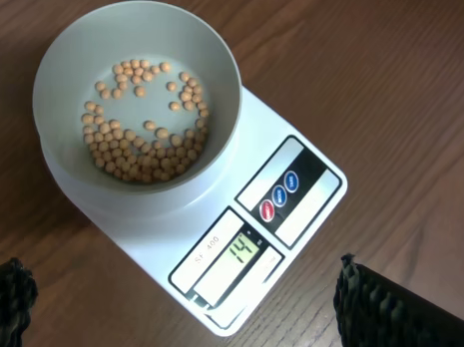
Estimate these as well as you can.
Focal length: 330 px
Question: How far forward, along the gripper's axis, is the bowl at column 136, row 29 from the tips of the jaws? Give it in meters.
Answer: Around 0.163 meters forward.

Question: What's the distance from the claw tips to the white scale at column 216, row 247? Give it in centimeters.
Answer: That's about 13.8 centimeters.

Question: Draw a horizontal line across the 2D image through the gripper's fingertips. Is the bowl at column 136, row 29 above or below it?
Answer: In the 2D image, the bowl at column 136, row 29 is above the gripper's fingertips.

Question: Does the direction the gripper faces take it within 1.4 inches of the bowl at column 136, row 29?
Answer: no

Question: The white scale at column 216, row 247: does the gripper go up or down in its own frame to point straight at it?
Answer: It's down in the gripper's frame.

